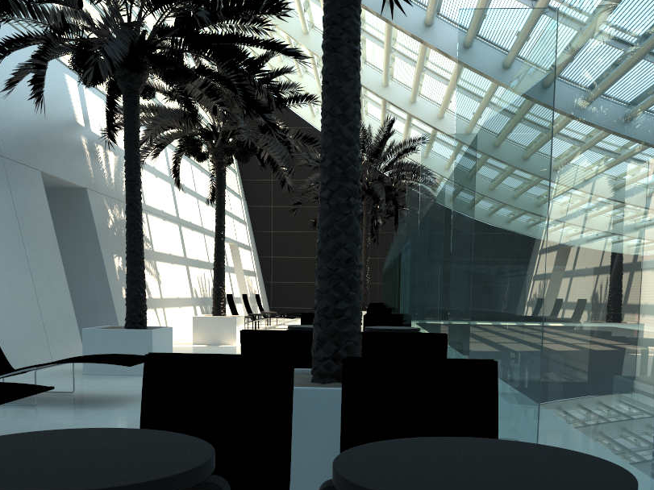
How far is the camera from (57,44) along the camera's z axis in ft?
30.7

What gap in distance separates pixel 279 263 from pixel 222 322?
1932 cm

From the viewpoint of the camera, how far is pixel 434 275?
6648 millimetres

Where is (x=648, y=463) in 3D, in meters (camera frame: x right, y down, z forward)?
(1.06, 0.71, 2.23)

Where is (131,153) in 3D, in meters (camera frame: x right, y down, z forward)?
(-2.79, -1.28, 10.46)

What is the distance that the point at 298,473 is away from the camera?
12.5ft

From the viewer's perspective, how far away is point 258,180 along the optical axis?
3543 centimetres

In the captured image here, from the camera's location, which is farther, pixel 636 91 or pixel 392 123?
pixel 392 123

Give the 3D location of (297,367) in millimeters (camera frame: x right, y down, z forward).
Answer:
(-233, 972, 5567)

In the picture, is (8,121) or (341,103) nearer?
(341,103)

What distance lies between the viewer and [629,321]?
2511 millimetres

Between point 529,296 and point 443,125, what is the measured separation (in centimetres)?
1898

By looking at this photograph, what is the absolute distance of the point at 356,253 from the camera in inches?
172

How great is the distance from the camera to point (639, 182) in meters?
2.54

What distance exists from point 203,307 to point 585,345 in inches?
760

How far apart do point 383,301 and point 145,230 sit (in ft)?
45.0

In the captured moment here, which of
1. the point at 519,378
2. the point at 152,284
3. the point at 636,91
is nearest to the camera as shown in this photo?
the point at 636,91

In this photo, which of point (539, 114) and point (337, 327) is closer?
point (539, 114)

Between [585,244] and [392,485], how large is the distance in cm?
204

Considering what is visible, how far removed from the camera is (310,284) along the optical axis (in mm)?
34874

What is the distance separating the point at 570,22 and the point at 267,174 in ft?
105

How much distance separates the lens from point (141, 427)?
3.16 meters

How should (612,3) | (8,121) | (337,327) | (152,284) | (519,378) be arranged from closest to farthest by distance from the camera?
(612,3) < (519,378) < (337,327) < (8,121) < (152,284)
